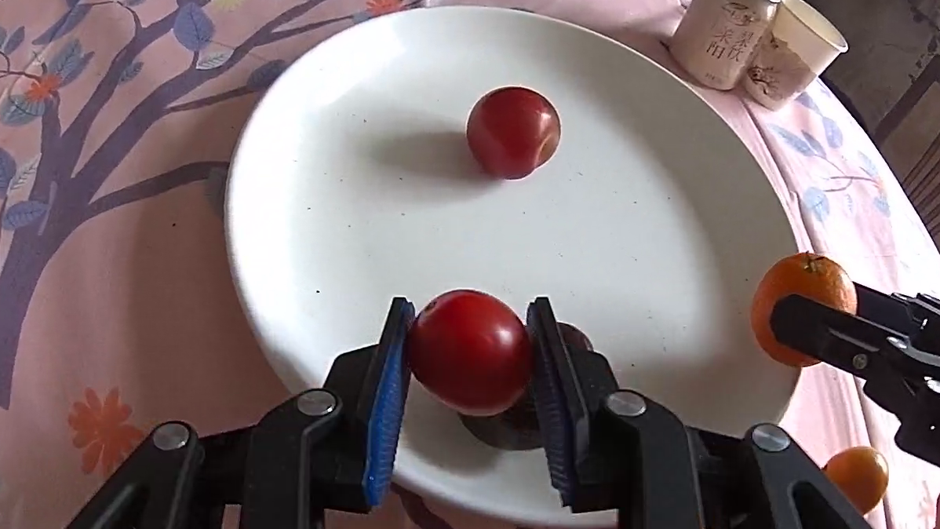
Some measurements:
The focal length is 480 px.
(1) Quick check: how far is the wide white ceramic plate located at (651, 225) from the red cherry tomato located at (468, 349) (millimetres)?
Solution: About 158 millimetres apart.
(2) the red cherry tomato located at (468, 349) how wide
Answer in millimetres.
Solution: Probably around 29 millimetres.
(3) Figure out whether the wide white ceramic plate located at (651, 225) or the red cherry tomato located at (468, 349) is nearer the camera.
Solution: It looks like the red cherry tomato is nearer.
